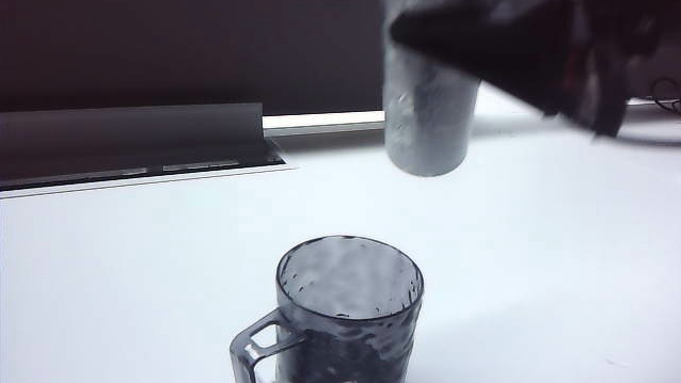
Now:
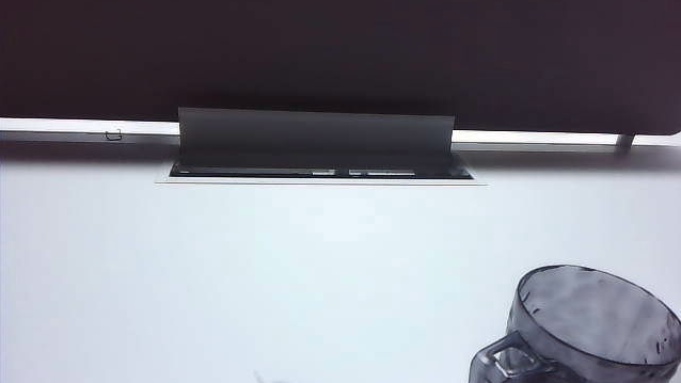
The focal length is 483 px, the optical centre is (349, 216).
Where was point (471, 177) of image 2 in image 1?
[283, 162]
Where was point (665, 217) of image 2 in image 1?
[453, 178]
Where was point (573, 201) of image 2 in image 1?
[377, 173]
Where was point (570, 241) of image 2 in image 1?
[372, 211]
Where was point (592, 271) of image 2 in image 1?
[353, 238]
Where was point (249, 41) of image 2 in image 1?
[8, 35]
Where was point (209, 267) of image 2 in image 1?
out of view
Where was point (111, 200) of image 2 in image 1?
out of view
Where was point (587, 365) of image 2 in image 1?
[335, 327]
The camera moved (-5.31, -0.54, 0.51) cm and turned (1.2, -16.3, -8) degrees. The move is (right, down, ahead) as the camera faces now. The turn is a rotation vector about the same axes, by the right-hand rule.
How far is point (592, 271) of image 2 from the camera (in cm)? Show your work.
Same point in image 1: (353, 238)
Lens distortion: small
With the camera's turn undone = (353, 238) rotated by (-1.2, 16.3, 8) degrees = (490, 260)
Parallax in x = 490 − 592 = -102 px
Pixels from centre = 490 − 349 = 141 px
Depth = (focal length × move right − pixels from centre × move ahead) ÷ parallax = (483 × (-5.31) − 141 × 0.51) ÷ (-102) = (-2564.73 − 71.91) ÷ (-102) = -2636.64 ÷ (-102) = 25.8 cm
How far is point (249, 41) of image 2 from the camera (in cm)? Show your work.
Same point in image 1: (8, 35)
Lens distortion: small
With the camera's turn undone = (8, 35) rotated by (-1.2, 16.3, 8) degrees = (207, 39)
Parallax in x = 207 − 249 = -42 px
Pixels from centre = 207 − 349 = -142 px
Depth = (focal length × move right − pixels from centre × move ahead) ÷ parallax = (483 × (-5.31) − (-142) × 0.51) ÷ (-42) = (-2564.73 − (-72.42)) ÷ (-42) = -2492.31 ÷ (-42) = 59.3 cm
